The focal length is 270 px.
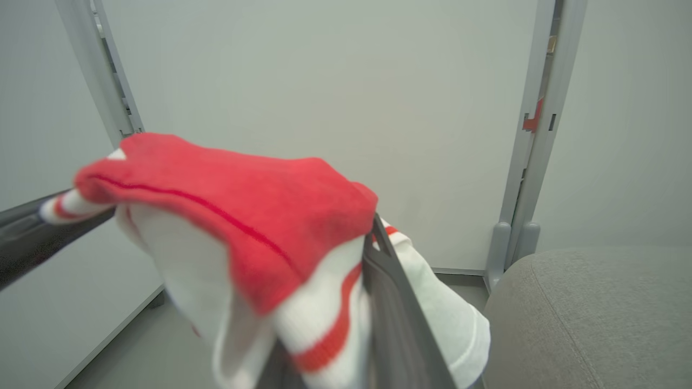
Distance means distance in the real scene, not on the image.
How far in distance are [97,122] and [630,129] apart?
3.758 ft

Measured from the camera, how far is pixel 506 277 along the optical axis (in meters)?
0.43

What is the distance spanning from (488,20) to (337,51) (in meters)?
0.30

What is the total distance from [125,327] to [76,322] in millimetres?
207

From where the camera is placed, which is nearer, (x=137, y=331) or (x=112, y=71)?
(x=112, y=71)

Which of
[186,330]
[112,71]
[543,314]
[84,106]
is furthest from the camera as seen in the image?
[186,330]

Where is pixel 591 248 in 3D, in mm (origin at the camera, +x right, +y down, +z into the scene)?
(380, 85, 400)

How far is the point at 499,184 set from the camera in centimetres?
62.0

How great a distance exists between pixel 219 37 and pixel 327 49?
24.8 cm

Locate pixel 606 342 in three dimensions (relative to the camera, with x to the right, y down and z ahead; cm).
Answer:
(26.7, 15.3, 25.9)

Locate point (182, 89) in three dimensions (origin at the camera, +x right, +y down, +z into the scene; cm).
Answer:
(-40.8, -26.1, 65.6)

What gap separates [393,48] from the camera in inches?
21.38

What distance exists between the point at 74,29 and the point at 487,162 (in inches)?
37.64

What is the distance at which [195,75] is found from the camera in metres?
0.63

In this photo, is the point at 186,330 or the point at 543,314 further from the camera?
the point at 186,330

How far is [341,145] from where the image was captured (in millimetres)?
648

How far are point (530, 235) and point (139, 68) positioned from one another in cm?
105.8

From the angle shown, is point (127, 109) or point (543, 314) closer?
point (543, 314)

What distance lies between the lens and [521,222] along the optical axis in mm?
648

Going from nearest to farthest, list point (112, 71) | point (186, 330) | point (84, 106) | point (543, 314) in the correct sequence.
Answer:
point (543, 314) < point (84, 106) < point (112, 71) < point (186, 330)

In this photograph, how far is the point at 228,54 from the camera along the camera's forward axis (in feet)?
1.97

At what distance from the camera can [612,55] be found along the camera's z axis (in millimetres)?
474

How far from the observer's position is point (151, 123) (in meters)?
0.72
